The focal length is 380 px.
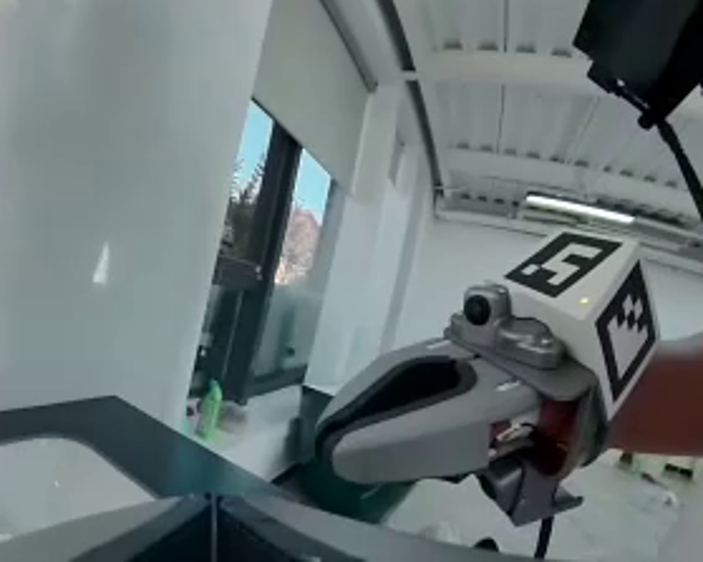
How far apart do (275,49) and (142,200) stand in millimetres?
1043

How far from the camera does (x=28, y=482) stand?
1.304 ft

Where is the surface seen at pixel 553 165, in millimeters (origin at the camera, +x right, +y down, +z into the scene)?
(1912, -1067, 3612)

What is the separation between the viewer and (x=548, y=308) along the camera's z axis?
197 mm

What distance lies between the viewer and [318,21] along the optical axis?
1.713 m

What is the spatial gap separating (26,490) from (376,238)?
2.287 m

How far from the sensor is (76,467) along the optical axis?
0.455m

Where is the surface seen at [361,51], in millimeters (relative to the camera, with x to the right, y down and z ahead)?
(126, -1345, 2170)

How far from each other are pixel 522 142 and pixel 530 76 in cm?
115.3

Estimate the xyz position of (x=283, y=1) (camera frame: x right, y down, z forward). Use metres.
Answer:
(-0.201, -1.164, 1.410)

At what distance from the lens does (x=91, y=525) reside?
0.064 m

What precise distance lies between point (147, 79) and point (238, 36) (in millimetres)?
368

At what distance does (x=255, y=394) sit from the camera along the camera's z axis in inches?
73.55

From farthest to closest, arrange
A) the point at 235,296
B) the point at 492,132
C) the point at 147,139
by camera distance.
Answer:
1. the point at 492,132
2. the point at 235,296
3. the point at 147,139

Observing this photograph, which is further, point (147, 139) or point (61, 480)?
point (147, 139)

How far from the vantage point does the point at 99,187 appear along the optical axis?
608mm

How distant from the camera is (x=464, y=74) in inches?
96.76

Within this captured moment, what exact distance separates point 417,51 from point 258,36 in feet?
5.283

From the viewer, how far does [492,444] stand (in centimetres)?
18.1

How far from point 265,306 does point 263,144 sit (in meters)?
0.740

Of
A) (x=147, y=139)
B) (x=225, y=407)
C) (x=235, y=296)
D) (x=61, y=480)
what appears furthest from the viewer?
(x=235, y=296)

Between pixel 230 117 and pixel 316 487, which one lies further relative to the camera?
pixel 316 487
